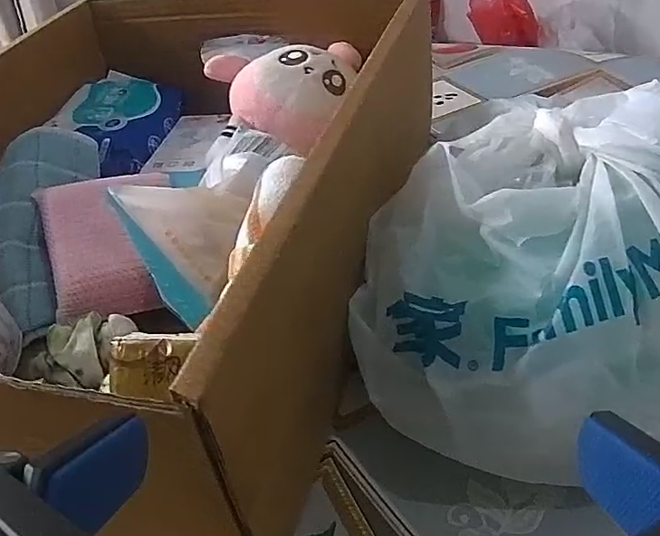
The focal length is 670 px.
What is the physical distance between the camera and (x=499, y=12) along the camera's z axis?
165.6cm

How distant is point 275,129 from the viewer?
0.44m

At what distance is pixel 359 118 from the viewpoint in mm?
304

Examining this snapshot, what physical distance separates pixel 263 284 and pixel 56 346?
6.03 inches

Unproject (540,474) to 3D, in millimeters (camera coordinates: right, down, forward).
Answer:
(81, 81, 248)

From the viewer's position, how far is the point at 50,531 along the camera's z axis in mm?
73

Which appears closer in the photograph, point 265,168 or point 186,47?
point 265,168

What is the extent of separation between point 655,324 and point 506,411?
0.07m

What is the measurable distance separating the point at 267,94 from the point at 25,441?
29.2cm

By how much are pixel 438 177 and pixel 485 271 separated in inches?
1.89

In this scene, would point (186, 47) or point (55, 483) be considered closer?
point (55, 483)

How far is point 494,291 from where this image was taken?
0.852 ft

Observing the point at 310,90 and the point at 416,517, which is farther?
the point at 310,90

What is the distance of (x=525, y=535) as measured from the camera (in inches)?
10.10

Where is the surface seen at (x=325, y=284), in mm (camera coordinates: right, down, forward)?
(-2, 7, 272)

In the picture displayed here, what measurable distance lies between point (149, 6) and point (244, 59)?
0.12m

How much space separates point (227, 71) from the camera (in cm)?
47.5

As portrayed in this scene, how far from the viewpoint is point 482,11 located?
1677 mm

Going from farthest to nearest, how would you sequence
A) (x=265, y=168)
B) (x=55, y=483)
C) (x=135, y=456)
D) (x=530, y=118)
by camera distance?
(x=265, y=168) > (x=530, y=118) > (x=135, y=456) > (x=55, y=483)

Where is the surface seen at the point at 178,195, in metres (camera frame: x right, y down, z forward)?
(-0.082, -0.039, 0.363)

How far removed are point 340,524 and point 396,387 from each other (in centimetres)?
6.3

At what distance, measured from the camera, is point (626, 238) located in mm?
253

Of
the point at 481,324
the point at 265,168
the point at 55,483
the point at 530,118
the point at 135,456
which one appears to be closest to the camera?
the point at 55,483
